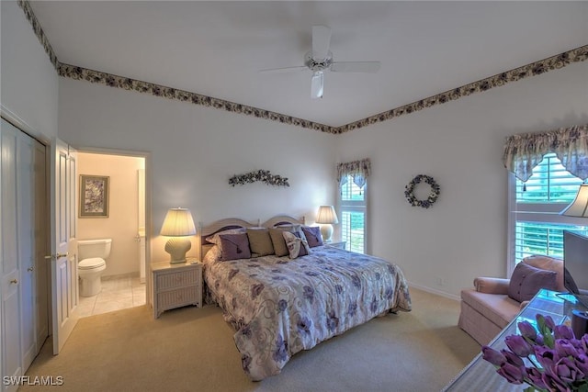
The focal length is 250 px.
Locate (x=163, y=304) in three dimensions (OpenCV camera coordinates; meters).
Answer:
(-1.57, 1.31, 3.07)

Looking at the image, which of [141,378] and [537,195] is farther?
[537,195]

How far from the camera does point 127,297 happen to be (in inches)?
145

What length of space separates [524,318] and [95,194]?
5567 millimetres

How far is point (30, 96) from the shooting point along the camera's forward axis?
208 centimetres

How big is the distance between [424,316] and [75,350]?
370 centimetres

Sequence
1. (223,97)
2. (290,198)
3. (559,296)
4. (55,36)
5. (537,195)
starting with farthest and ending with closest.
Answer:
1. (290,198)
2. (223,97)
3. (537,195)
4. (55,36)
5. (559,296)

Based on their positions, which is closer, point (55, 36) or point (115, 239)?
point (55, 36)

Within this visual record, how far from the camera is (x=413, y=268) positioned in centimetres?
405

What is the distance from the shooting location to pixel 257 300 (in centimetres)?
224

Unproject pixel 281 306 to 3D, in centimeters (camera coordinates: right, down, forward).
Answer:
(-11, 94, 215)

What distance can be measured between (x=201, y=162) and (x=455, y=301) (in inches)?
162

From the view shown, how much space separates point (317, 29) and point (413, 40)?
1.04 meters

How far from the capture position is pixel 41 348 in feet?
7.82

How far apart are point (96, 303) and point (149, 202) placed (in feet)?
5.20

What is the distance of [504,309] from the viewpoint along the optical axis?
226cm

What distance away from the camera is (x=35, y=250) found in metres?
2.32

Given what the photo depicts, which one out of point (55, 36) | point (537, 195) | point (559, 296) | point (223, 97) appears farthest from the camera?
point (223, 97)

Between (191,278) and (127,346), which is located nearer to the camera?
(127,346)

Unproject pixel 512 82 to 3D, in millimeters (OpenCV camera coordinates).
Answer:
(2611, -1363, 3035)

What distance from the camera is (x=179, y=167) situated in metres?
3.60

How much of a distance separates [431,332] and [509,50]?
120 inches

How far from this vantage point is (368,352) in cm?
238
